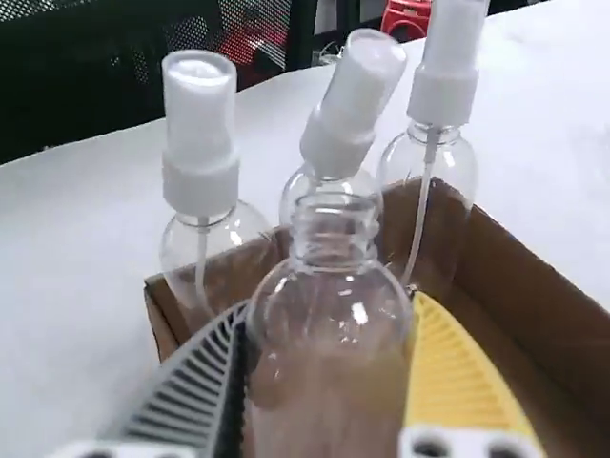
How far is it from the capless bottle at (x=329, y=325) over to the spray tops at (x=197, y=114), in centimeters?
6.3cm.
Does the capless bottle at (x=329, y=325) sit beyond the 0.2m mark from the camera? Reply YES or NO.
NO.
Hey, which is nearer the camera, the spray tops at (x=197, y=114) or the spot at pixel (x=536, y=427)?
The spray tops at (x=197, y=114).
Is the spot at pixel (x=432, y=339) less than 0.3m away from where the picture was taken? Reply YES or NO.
YES.
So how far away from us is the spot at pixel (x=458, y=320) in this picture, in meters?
0.224m.
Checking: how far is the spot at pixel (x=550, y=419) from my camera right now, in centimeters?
18.6cm.
